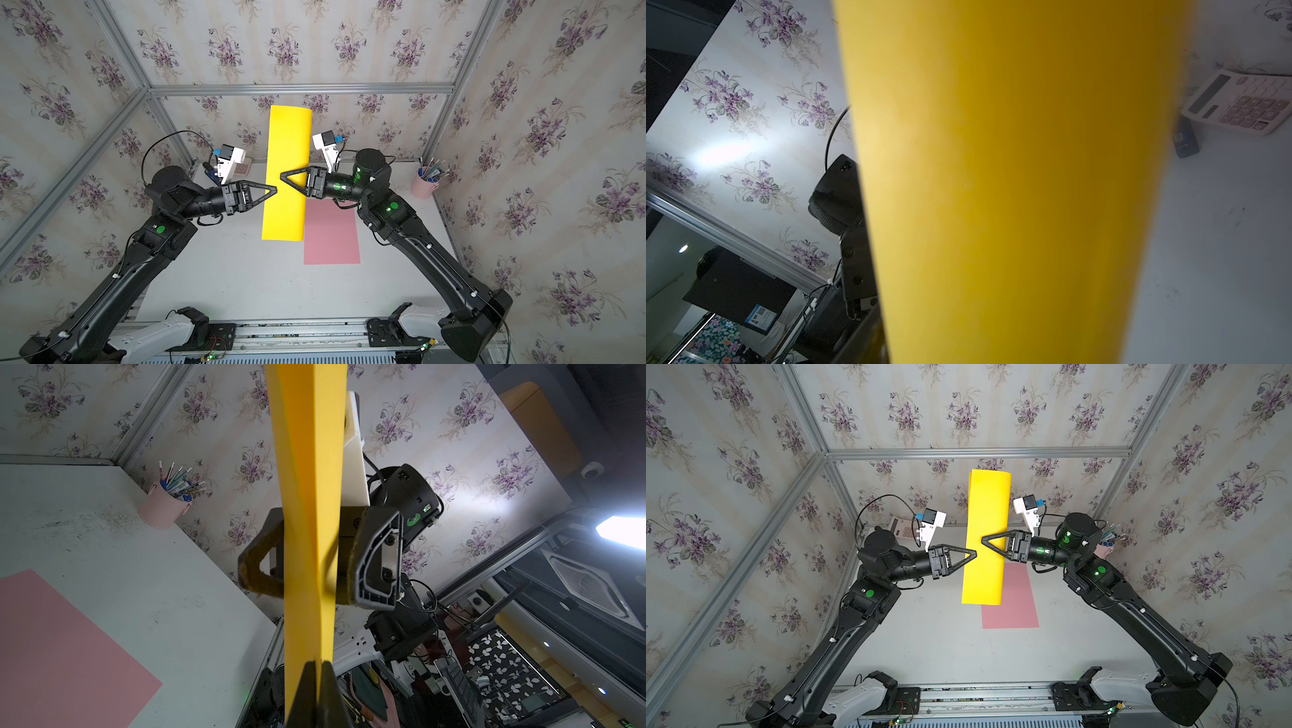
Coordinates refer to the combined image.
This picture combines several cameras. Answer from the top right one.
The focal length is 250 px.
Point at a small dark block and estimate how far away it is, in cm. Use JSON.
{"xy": [1185, 140], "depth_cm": 53.6}
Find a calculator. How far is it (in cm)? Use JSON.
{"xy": [1247, 102], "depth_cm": 49.6}
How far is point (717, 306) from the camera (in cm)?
68.3
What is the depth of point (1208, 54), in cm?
57.2
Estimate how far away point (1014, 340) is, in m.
0.063
